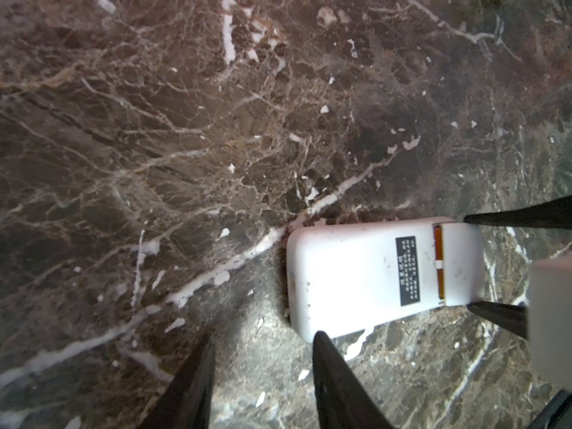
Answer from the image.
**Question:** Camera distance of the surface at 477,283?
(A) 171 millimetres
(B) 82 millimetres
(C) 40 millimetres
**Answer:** A

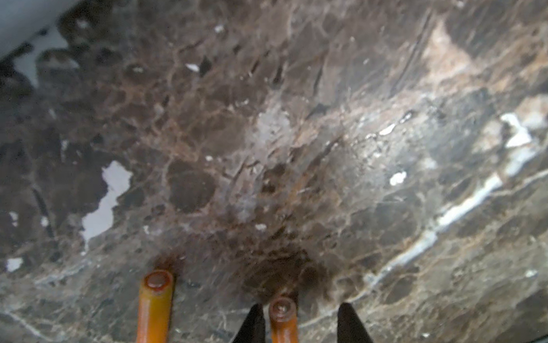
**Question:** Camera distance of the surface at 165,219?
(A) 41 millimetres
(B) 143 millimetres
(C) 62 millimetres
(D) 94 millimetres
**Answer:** D

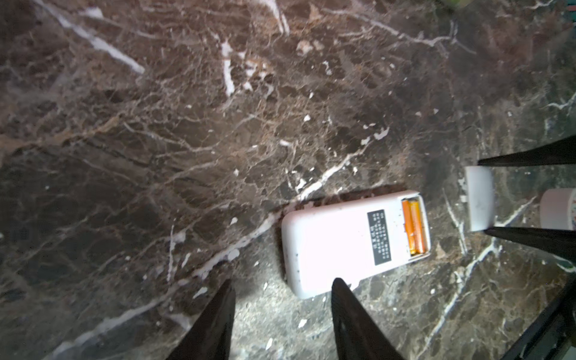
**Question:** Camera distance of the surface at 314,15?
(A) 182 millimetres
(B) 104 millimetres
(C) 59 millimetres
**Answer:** A

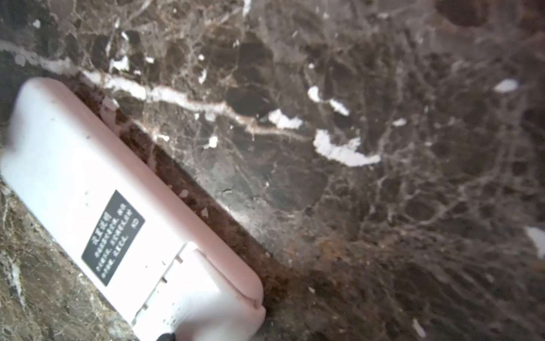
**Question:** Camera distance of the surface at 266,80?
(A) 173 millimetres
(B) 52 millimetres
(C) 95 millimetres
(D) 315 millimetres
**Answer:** C

